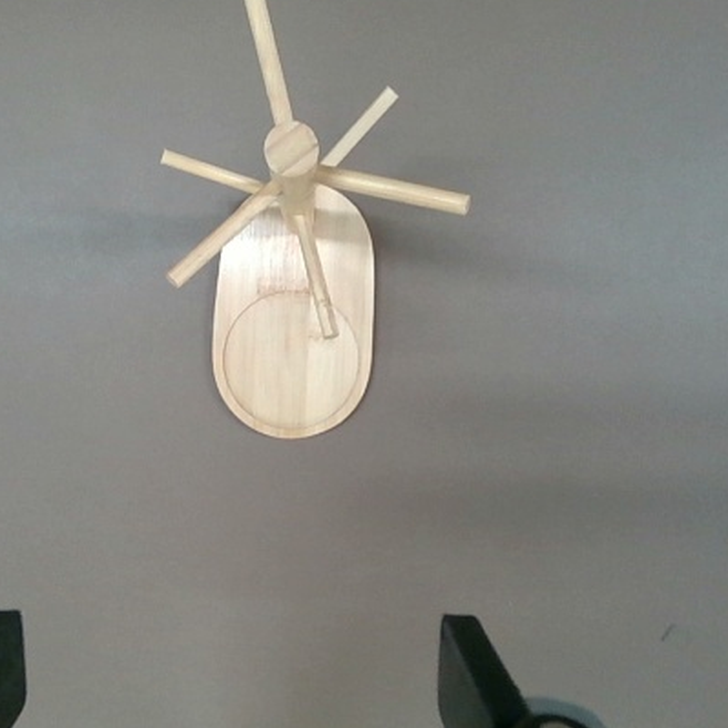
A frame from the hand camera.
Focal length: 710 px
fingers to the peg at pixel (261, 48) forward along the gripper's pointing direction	8 inches.
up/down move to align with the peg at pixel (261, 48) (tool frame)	8 inches up.
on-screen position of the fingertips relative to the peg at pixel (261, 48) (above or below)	Below.
